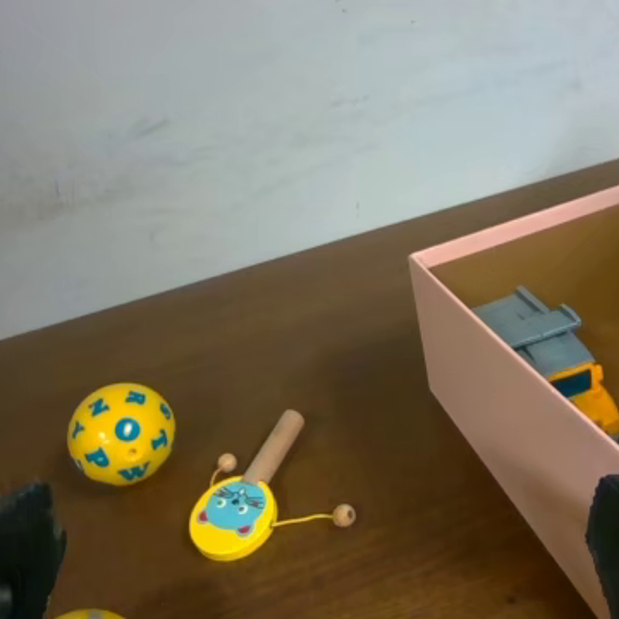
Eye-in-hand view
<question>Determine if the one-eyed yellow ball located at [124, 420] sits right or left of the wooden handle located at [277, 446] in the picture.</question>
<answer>left</answer>
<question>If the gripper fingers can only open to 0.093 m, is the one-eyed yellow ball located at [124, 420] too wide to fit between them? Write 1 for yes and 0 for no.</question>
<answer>0</answer>
